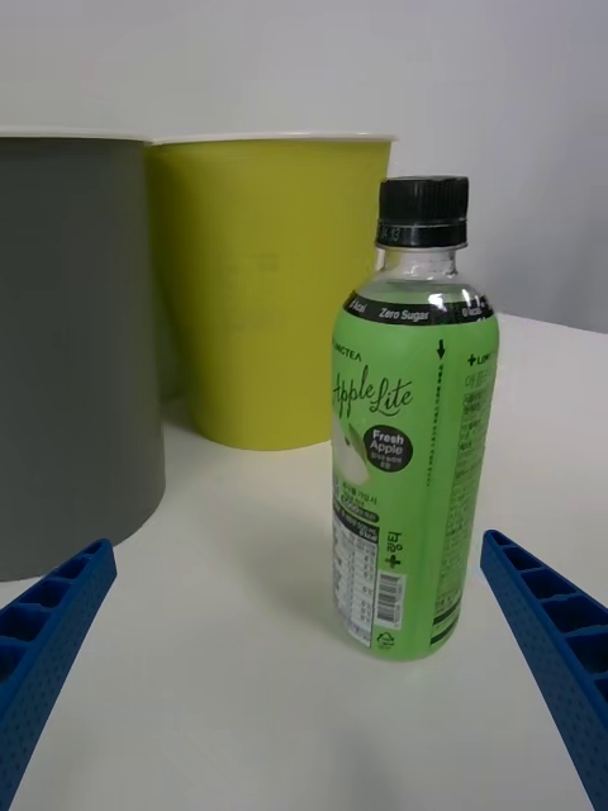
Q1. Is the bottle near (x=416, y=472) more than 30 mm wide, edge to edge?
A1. Yes

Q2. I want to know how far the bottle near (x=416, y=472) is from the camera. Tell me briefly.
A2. In camera coordinates, the bottle near (x=416, y=472) has a depth of 18.6 cm.

